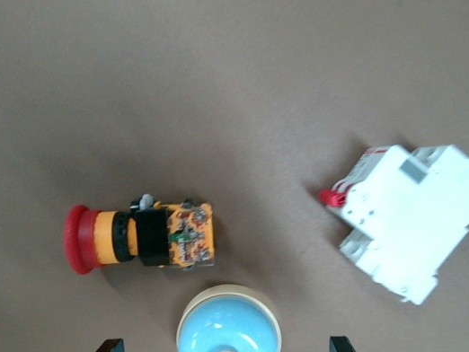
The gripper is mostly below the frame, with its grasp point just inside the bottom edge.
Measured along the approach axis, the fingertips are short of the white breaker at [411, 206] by 2.0 centimetres.
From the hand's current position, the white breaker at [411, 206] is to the right.
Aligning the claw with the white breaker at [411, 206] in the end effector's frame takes 9.3 centimetres to the right and 6.3 centimetres up.
